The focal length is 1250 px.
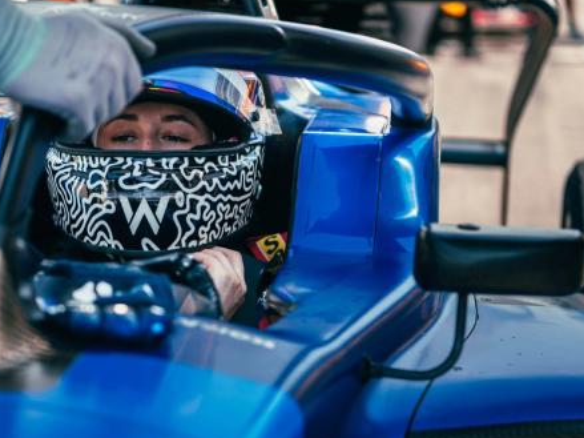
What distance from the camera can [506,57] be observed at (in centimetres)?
1150

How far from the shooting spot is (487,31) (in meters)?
13.4

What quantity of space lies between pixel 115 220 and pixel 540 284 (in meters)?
0.83

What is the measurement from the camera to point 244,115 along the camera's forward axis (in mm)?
2464

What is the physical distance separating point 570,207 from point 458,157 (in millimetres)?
805

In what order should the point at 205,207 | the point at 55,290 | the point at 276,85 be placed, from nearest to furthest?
the point at 55,290, the point at 205,207, the point at 276,85

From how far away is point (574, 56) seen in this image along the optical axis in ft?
38.9

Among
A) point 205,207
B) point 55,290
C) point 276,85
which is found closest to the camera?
point 55,290

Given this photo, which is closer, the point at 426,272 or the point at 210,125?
the point at 426,272

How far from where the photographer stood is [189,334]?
168cm

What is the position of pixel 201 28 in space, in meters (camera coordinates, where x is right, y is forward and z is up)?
(-0.13, 1.76, 0.27)

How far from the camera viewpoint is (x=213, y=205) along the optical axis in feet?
7.40

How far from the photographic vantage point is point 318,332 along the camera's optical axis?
1.86 metres

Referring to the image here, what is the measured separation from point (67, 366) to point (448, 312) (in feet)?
2.96

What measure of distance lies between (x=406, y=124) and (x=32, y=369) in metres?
1.11

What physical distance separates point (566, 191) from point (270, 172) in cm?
102

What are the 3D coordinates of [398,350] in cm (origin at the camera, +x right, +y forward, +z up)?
(18, 207, -22)

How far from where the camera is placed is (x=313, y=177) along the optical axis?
2.39m

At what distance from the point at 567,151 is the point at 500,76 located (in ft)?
10.0

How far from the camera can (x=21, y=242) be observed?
1.63 metres

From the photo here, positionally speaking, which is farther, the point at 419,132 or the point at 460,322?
the point at 419,132

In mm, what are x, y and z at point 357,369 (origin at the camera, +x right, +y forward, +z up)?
(98, 1899, -227)

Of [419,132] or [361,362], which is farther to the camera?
[419,132]
